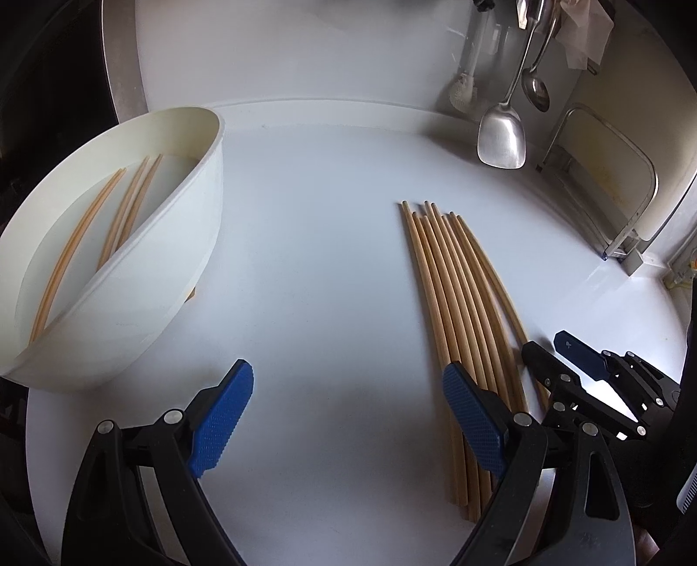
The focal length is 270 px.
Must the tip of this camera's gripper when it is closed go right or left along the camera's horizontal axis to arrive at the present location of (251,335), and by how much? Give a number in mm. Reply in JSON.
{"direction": "left", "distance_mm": 58}

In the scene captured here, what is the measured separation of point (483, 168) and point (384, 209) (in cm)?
20.7

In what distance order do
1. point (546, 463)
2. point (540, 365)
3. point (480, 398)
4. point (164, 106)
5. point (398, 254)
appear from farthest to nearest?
1. point (164, 106)
2. point (398, 254)
3. point (540, 365)
4. point (480, 398)
5. point (546, 463)

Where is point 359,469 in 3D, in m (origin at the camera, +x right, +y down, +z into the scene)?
(0.006, 0.093, 0.117)

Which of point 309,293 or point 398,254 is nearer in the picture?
point 309,293

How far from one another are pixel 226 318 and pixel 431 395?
0.134 m

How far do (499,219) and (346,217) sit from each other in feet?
0.554

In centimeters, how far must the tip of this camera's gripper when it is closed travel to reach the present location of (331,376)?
2.2

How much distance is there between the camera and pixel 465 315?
17.1 cm

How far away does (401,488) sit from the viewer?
0.112 m

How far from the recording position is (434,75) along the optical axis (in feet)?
0.918

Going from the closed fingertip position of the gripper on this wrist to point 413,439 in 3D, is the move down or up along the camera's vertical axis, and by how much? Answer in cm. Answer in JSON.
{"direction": "down", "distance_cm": 4.7}

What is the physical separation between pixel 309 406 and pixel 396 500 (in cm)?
7.2

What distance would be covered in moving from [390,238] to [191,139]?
221 millimetres

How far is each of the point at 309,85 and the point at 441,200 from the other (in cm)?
24.8

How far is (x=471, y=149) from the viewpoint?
0.349 m

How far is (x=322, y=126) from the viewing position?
1.073 feet

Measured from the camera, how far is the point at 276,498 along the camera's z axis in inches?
4.05

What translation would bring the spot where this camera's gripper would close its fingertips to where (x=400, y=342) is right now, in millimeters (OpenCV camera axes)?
(32, -3, 30)

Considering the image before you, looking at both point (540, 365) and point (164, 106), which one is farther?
point (164, 106)

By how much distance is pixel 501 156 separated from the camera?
29.8 centimetres

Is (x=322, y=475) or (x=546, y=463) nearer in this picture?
(x=546, y=463)

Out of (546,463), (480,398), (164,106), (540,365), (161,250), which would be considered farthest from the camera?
(164,106)

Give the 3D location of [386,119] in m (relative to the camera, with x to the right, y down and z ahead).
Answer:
(0.056, -0.252, 0.332)

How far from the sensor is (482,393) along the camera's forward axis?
0.085 m

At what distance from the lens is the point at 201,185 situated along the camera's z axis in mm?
119

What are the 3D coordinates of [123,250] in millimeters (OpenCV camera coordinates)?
(-90, -16, 78)
